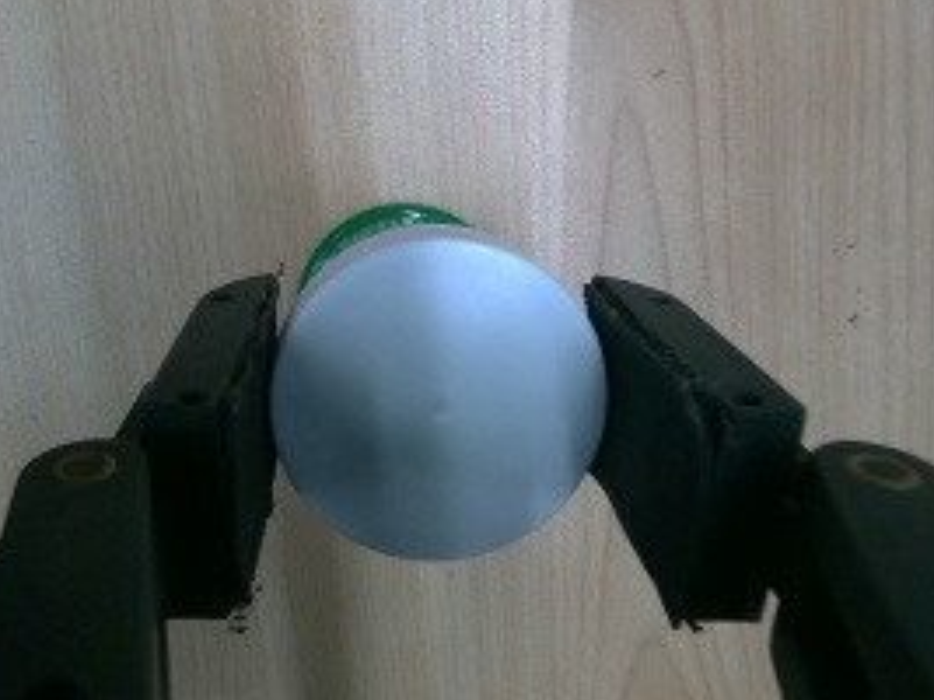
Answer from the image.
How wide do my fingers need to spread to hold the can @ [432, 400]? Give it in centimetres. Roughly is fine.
4 cm

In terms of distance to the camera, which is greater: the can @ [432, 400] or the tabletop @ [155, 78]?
The tabletop

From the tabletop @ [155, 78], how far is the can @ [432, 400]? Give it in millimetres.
80 mm

